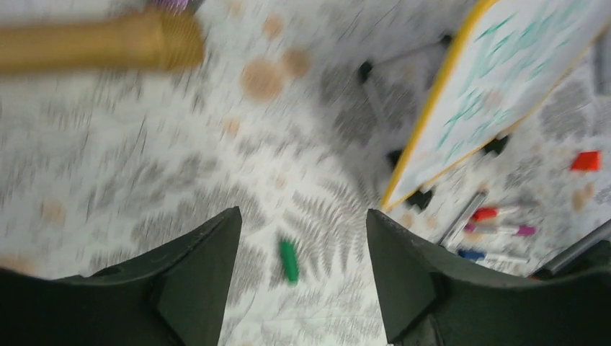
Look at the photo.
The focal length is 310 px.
| the green-capped marker depth value | 28.9 cm |
| the green-capped marker side relative to gripper (left/right) | left |
| distance, fingertips to the board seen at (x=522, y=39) | 21.1 cm |
